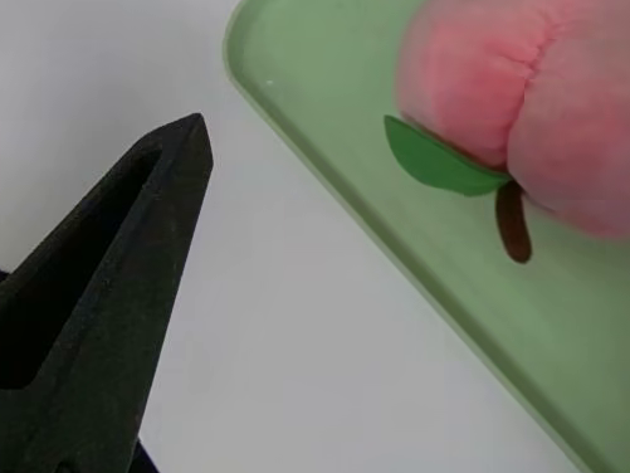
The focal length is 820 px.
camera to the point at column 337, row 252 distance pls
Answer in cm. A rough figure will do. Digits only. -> 37
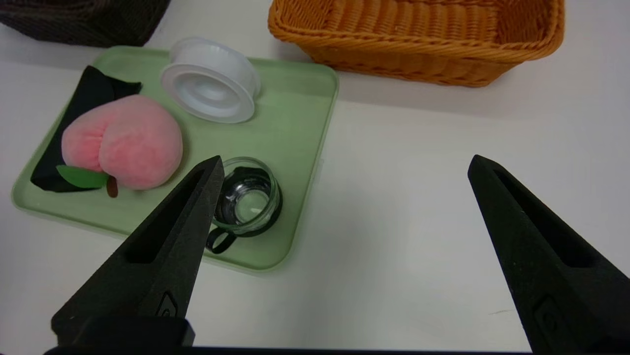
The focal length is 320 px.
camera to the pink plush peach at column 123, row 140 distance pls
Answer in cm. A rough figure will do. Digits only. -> 32
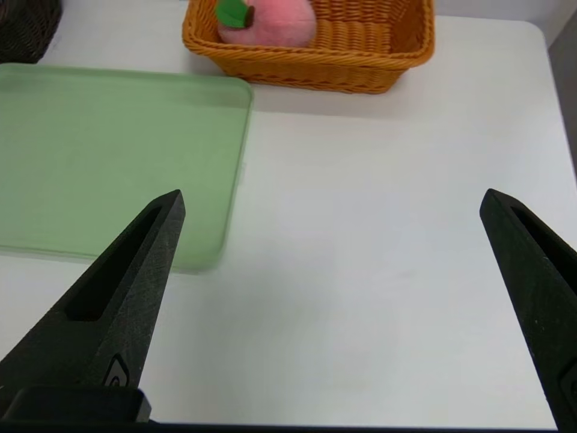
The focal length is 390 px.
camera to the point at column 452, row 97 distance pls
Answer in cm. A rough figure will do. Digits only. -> 51
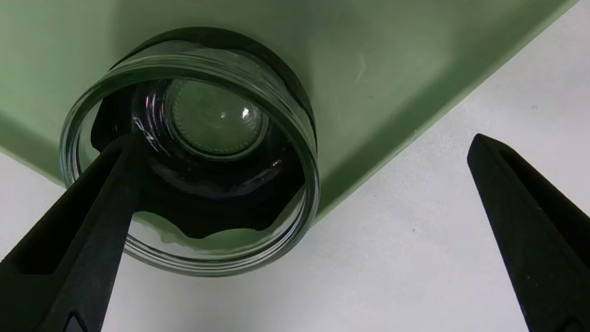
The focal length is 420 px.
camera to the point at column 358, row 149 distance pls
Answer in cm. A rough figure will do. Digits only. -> 17
